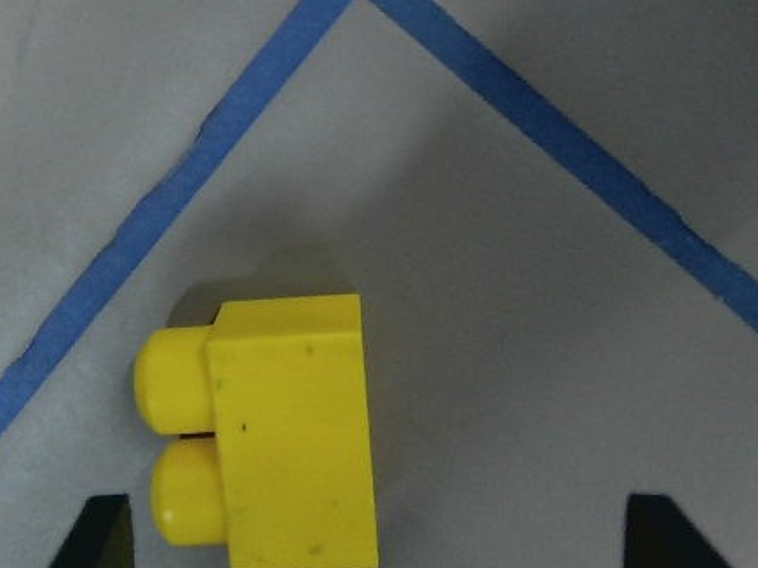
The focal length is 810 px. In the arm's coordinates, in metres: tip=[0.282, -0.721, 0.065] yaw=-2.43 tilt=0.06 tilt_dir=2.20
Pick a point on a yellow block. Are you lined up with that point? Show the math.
Yellow block: at (284, 413)
Spot straight below the gripper: (376, 438)
Error right in the picture ≈ -0.021 m
Error up in the picture ≈ 0.006 m
Picture right, in the arm's axes = (cos(yaw), sin(yaw)) = (cos(-2.43), sin(-2.43)) = (-0.757, -0.653)
Picture up, in the arm's axes = (-sin(yaw), cos(yaw)) = (0.653, -0.757)
Move = error right × picture right + error up × picture up = -0.021 × (-0.757, -0.653) + 0.006 × (0.653, -0.757) = (0.020, 0.009) m
Target = tip + move = (0.282, -0.721) + (0.020, 0.009) = (0.302, -0.712) m
Length of the move = √(0.020² + 0.009²) = 0.022 m
Lined up (within 0.02 m)? 0.022 ≥ 0.02, so no
